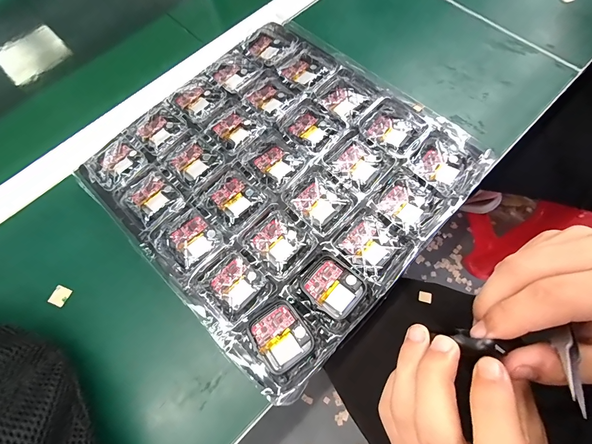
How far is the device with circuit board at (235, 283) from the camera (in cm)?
24.0
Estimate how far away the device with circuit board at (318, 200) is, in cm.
25.9
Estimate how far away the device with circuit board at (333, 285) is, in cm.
22.7
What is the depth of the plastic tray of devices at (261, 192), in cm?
28.4
